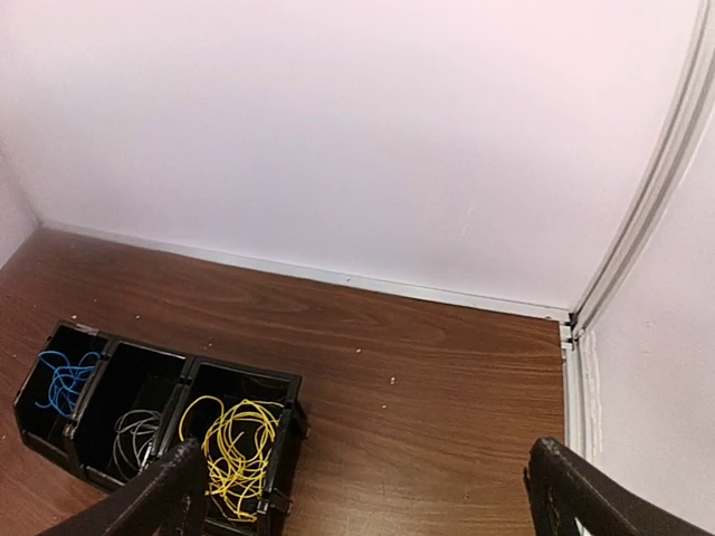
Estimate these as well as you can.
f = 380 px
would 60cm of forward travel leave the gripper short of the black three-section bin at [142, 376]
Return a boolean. false
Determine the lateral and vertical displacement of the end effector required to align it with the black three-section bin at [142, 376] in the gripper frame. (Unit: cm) left: 29.0cm, down: 21.5cm
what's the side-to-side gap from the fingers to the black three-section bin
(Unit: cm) left: 29.0cm
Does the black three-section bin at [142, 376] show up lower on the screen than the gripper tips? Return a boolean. false
